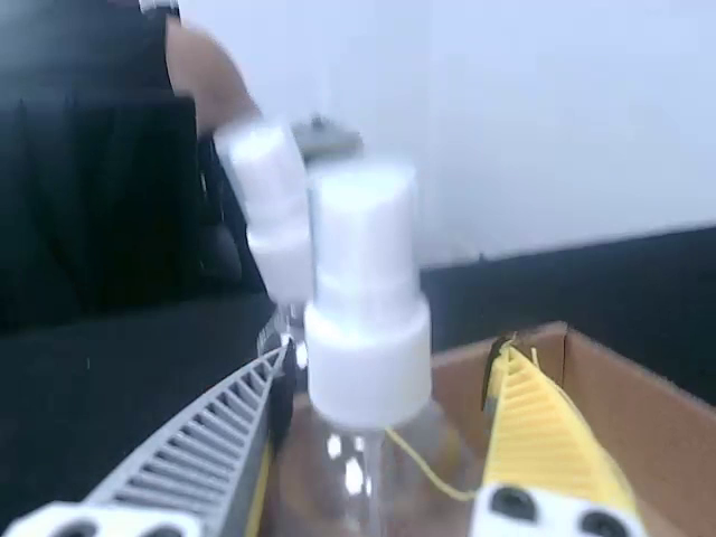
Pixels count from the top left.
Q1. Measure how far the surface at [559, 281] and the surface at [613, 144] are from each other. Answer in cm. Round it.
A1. About 54 centimetres.

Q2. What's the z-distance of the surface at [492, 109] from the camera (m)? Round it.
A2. About 1.20 metres.

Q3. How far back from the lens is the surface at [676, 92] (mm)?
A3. About 724 millimetres.

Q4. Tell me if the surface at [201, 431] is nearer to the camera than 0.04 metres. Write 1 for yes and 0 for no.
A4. 0

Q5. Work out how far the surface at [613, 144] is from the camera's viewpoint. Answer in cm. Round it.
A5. About 85 centimetres.

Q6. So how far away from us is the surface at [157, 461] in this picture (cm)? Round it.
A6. About 9 centimetres.

